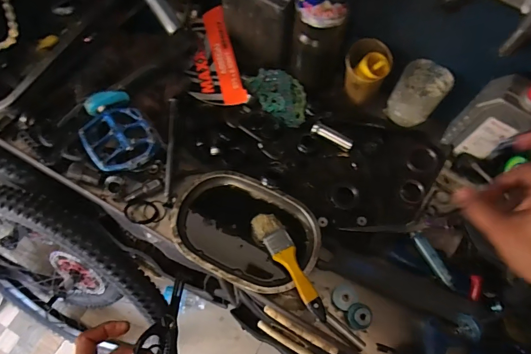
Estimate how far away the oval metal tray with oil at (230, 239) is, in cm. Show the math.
Edge pixels: (177, 200), (314, 266)
True size ≈ 22.9 cm
Size in pixels = sqrt((314 - 177)^2 + (266 - 200)^2) = 152 px
Focal length ≈ 380 px
Distance from the camera = focal length * true size / size in pixels = 380 * 22.9 / 152 = 57.2 cm
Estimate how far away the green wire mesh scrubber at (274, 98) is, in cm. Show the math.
Edge pixels: (243, 78), (305, 120)
True size ≈ 12.5 cm
Size in pixels = sqrt((305 - 243)^2 + (120 - 78)^2) = 75 px
Distance from the camera = focal length * true size / size in pixels = 380 * 12.5 / 75 = 63.3 cm
